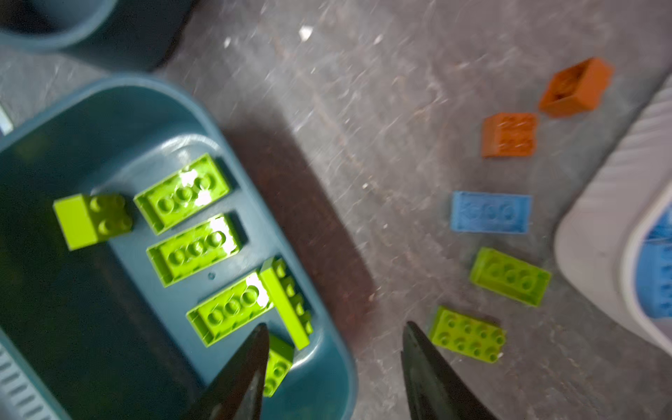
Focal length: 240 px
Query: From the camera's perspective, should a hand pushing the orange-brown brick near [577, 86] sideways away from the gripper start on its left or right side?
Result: left
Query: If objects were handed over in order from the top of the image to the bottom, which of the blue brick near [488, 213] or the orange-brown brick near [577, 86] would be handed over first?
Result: the orange-brown brick
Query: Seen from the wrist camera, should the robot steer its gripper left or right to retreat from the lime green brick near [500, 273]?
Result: left
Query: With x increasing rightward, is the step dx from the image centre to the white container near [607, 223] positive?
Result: yes
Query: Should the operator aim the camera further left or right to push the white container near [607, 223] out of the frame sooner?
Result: left
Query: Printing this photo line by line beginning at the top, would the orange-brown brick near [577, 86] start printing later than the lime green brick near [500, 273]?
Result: no
